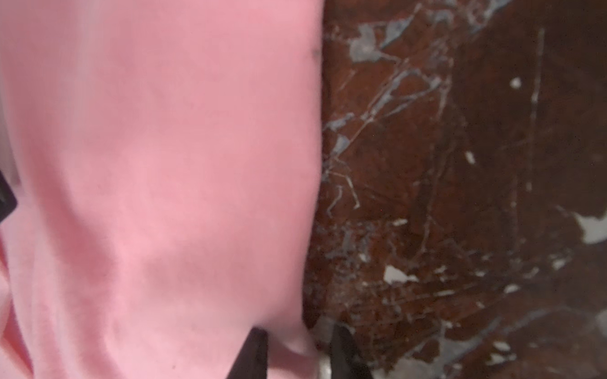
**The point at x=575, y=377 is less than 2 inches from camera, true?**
Nope

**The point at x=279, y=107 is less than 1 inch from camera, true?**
Nope

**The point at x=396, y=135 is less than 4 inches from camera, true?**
Yep

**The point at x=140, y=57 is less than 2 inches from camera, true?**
Nope

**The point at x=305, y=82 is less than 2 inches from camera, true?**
Nope

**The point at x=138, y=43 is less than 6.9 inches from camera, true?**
Yep

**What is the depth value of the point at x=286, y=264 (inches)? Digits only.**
3.6

